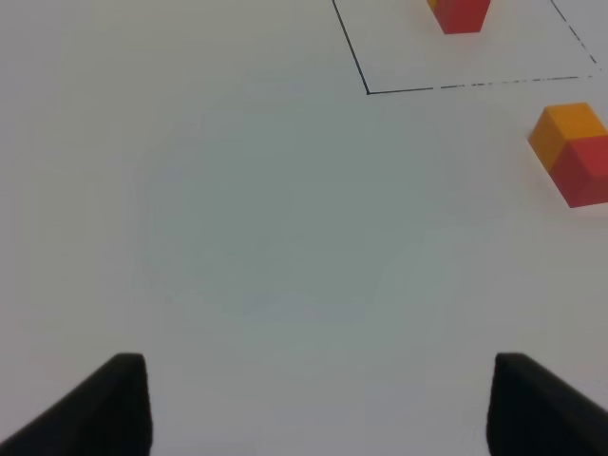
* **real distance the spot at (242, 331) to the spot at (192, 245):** 7.6 centimeters
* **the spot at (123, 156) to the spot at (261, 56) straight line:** 16.7 centimeters
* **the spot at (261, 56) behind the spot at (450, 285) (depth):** 14.3 centimeters
